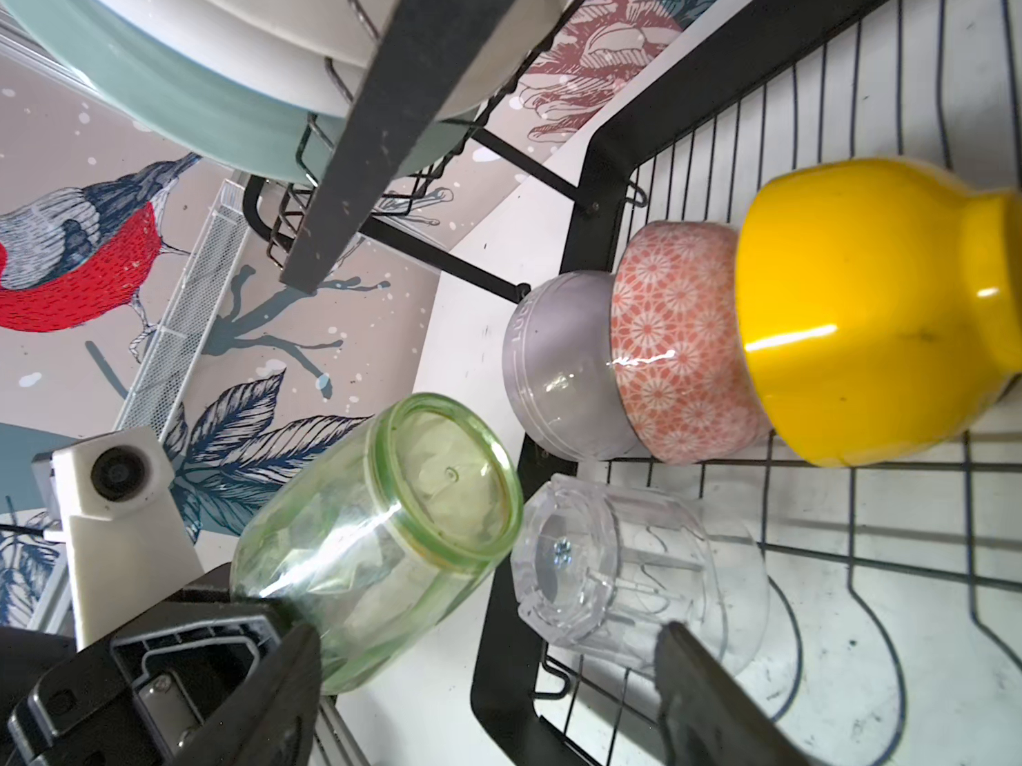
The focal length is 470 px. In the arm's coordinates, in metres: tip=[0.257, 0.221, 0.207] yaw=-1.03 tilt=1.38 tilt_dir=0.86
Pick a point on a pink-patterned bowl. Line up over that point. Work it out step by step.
Pink-patterned bowl: at (695, 413)
Where the gripper would land: (920, 720)
Gap right in the picture ≈ 0.006 m, after correcting for the viewing angle (in raw pixels, the point is left of the landing spot)
Gap up in the picture ≈ 0.095 m
Picture right, in the arm's axes = (cos(yaw), sin(yaw)) = (cos(-1.03), sin(-1.03)) = (0.515, -0.857)
Picture up, in the arm's axes = (-sin(yaw), cos(yaw)) = (0.857, 0.515)
Move = gap right × picture right + gap up × picture up = 0.006 × (0.515, -0.857) + 0.095 × (0.857, 0.515) = (0.085, 0.044) m
Target = tip + move = (0.257, 0.221) + (0.085, 0.044) = (0.342, 0.265) m
Distance to move = √(0.085² + 0.044²) = 0.096 m
Lined up already (within 0.02 m)? 0.096 ≥ 0.02, so no
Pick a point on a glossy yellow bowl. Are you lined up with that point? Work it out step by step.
Glossy yellow bowl: at (893, 272)
Where the gripper would land: (920, 720)
Gap right in the picture ≈ 0.084 m, after correcting for the viewing angle (in raw pixels, the point is left of the landing spot)
Gap up in the picture ≈ 0.087 m
Picture right, in the arm's axes = (cos(yaw), sin(yaw)) = (cos(-1.03), sin(-1.03)) = (0.515, -0.857)
Picture up, in the arm's axes = (-sin(yaw), cos(yaw)) = (0.857, 0.515)
Move = gap right × picture right + gap up × picture up = 0.084 × (0.515, -0.857) + 0.087 × (0.857, 0.515) = (0.118, -0.027) m
Target = tip + move = (0.257, 0.221) + (0.118, -0.027) = (0.375, 0.194) m
Distance to move = √(0.118² + (-0.027)²) = 0.121 m
Lined up (within 0.02 m)? 0.121 ≥ 0.02, so no
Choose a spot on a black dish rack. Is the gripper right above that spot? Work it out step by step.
Black dish rack: at (746, 107)
Where the gripper would land: (920, 720)
Gap right in the picture ≈ 0.083 m, after correcting for the viewing angle (in raw pixels, the point is left of the landing spot)
Gap up in the picture ≈ 0.330 m
Picture right, in the arm's axes = (cos(yaw), sin(yaw)) = (cos(-1.03), sin(-1.03)) = (0.515, -0.857)
Picture up, in the arm's axes = (-sin(yaw), cos(yaw)) = (0.857, 0.515)
Move = gap right × picture right + gap up × picture up = 0.083 × (0.515, -0.857) + 0.330 × (0.857, 0.515) = (0.326, 0.099) m
Target = tip + move = (0.257, 0.221) + (0.326, 0.099) = (0.583, 0.320) m
Distance to move = √(0.326² + 0.099²) = 0.341 m
Lined up (within 0.02 m)? 0.341 ≥ 0.02, so no
